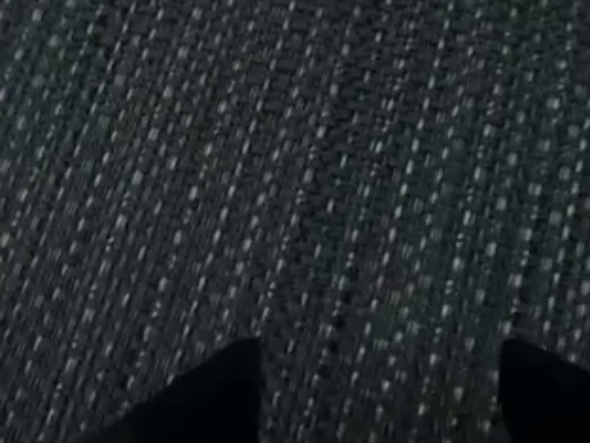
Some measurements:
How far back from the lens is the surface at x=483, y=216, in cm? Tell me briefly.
The camera is separated from the surface at x=483, y=216 by 13.5 cm.
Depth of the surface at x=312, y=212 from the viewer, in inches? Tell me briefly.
The distance between the lens and the surface at x=312, y=212 is 5.3 in.
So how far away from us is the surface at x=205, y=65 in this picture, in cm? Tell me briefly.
The surface at x=205, y=65 lies at roughly 14.6 cm from the camera.
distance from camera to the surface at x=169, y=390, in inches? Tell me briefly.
The distance from the camera to the surface at x=169, y=390 is 3.2 in.
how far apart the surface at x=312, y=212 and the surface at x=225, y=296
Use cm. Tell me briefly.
The real-world distance between the surface at x=312, y=212 and the surface at x=225, y=296 is approximately 2.6 cm.
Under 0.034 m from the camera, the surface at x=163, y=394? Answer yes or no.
no
